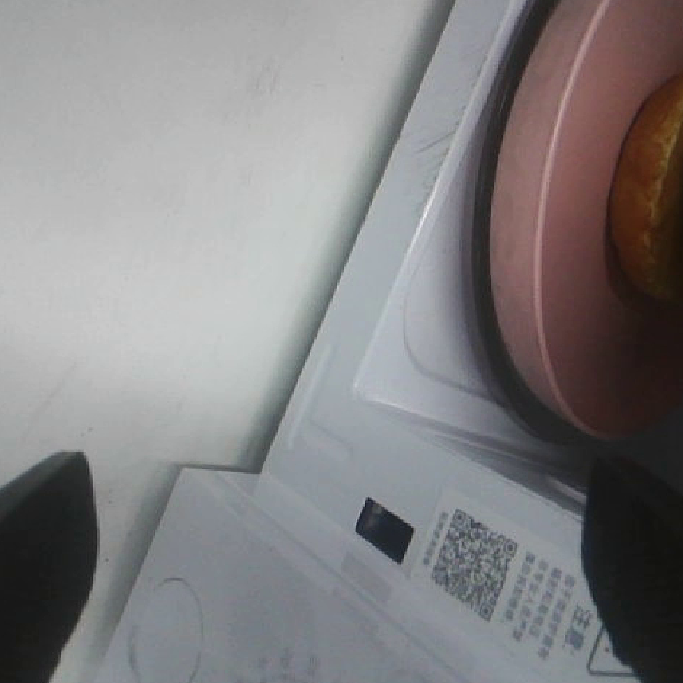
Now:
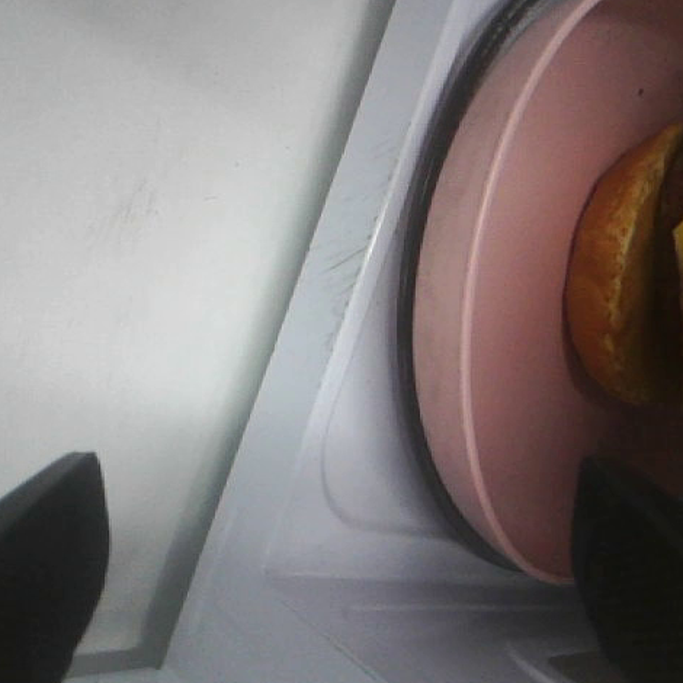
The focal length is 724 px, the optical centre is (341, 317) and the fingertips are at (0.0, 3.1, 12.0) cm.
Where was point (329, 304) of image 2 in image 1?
[419, 178]
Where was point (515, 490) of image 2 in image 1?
[567, 349]
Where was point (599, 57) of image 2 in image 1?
out of view
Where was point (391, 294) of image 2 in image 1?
[471, 176]
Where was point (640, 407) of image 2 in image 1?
[665, 306]
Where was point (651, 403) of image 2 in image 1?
[675, 300]
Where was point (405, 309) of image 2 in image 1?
[484, 186]
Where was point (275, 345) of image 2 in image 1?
[366, 214]
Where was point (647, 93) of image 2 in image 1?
out of view
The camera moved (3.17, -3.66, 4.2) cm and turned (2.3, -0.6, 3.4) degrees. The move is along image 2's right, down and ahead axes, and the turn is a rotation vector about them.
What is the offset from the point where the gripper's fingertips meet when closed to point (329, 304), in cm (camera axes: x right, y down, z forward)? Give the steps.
Same point in image 1: (419, 178)
Lens distortion: small
Corrected for the turn = (419, 178) rotated by (-2.3, 0.6, -3.4) degrees = (419, 203)
Shift in y = 203 - 304 = -101 px
Pixels from centre = 203 - 317 = -114 px
Depth = (focal length * move down - pixels from centre * move ahead) / shift = (724 * (-3.66) - (-114) * 4.2) / (-101) = (-2649.84 - (-478.8)) / (-101) = -2171.04 / (-101) = 21.5 cm
Right of the camera = (x - centre x) * depth / focal length = (329 - 341) * 21.5 / 724 = -0.4 cm
Down from the camera = (y - centre y) * depth / focal length = (304 - 317) * 21.5 / 724 = -0.4 cm
From the fingertips = (right, down, depth) - fingertips = (-0.4, -0.4, 21.5) - (0.0, 3.1, 12.0) = (-0.4, -3.5, 9.5) cm
Between the fingers? no
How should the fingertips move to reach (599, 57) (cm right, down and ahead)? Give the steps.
Same point in image 1: out of view, so can't triangulate
Estimated depth: about 25.6 cm
Right of the camera: about 9.0 cm
Down from the camera: about -9.1 cm
From the fingertips = (right, down, depth) - fingertips = (9.0, -9.1, 25.6) - (0.0, 3.1, 12.0) = (9.0, -12.2, 13.6) cm
Between the fingers? no
